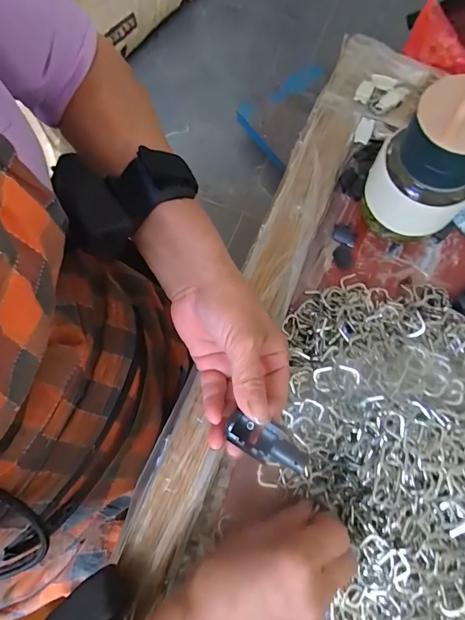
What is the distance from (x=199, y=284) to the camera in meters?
0.22

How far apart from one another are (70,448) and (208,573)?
0.14 metres

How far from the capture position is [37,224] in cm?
18.0

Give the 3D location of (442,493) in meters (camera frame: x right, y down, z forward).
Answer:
(0.143, 0.125, 0.221)

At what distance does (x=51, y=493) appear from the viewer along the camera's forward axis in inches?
10.75

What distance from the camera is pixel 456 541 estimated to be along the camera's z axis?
0.21 metres

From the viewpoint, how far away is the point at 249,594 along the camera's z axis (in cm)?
18.1

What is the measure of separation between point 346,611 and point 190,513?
0.13 metres

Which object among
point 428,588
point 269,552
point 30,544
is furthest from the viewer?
point 30,544

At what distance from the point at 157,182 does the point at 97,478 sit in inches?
9.81

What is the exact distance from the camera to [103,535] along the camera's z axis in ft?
1.12

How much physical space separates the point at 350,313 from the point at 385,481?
4.89 inches

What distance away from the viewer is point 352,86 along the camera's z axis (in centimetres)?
34.7

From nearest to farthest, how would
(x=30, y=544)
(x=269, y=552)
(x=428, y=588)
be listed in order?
(x=269, y=552), (x=428, y=588), (x=30, y=544)

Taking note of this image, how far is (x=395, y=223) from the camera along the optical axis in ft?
0.93

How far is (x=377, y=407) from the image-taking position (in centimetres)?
23.4

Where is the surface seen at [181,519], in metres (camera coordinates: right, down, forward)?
(-0.037, 0.152, 0.245)

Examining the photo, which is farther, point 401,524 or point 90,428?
point 90,428

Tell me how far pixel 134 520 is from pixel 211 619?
0.09m

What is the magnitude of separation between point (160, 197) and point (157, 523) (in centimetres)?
22.6

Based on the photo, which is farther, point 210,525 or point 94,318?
point 94,318

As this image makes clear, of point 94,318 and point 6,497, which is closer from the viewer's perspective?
point 6,497

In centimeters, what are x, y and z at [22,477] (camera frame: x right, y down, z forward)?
(-14.4, 11.7, 24.3)
